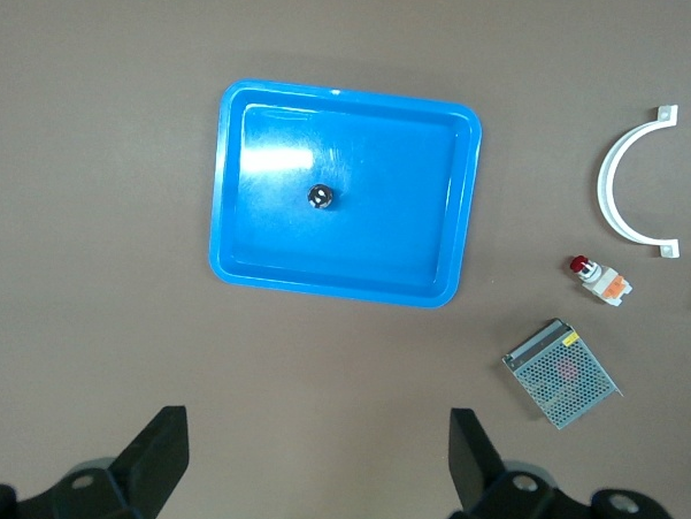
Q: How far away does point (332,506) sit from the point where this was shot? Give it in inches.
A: ~26.3 inches
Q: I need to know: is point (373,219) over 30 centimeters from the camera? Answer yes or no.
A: yes
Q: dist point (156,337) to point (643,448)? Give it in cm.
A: ~72.9 centimeters
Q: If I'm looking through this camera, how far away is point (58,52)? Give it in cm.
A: ~58.4 centimeters
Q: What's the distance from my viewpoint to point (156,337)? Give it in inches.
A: ~25.0 inches
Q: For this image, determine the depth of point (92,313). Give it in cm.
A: ~63.2 centimeters
